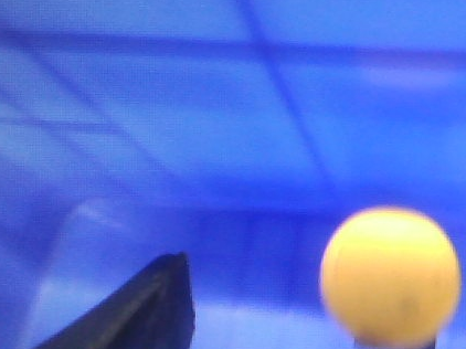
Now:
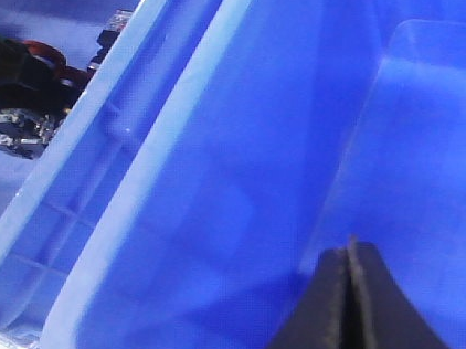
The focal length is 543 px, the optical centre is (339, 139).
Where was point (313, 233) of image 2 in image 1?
out of view
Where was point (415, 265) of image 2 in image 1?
out of view
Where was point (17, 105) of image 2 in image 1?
out of view
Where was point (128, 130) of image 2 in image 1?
out of view
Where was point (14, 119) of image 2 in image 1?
out of view
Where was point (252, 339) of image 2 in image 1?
out of view
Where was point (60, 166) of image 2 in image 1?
out of view
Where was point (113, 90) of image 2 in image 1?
out of view
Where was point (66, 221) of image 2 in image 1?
out of view
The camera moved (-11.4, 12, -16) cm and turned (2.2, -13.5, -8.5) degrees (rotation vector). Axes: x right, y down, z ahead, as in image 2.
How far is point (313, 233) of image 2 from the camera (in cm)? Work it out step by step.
Match in image 1: out of view, so can't triangulate
Estimated depth: about 36.7 cm
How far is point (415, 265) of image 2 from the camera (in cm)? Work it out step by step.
Match in image 1: out of view, so can't triangulate
Estimated depth: about 34.1 cm
